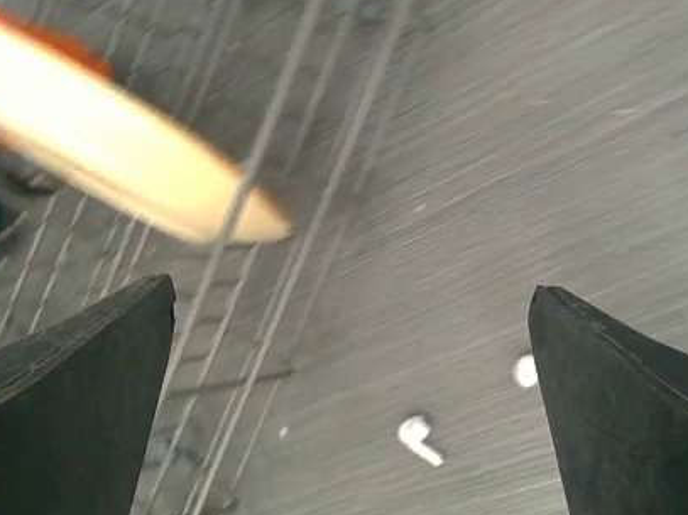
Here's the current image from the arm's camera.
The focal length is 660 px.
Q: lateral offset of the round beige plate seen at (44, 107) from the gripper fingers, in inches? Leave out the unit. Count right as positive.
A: -5.0
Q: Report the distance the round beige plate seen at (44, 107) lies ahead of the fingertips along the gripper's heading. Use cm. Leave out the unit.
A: 12.5
